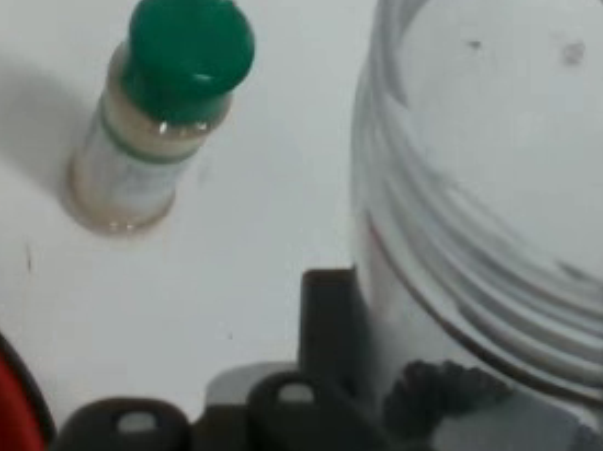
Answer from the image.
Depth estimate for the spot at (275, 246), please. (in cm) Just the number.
46.6
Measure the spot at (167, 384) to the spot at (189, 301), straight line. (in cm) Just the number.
3.0
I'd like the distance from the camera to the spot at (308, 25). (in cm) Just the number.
50.9
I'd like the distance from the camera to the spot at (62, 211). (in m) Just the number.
0.443
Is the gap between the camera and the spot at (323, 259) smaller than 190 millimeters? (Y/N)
N.
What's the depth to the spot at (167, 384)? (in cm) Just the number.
43.2
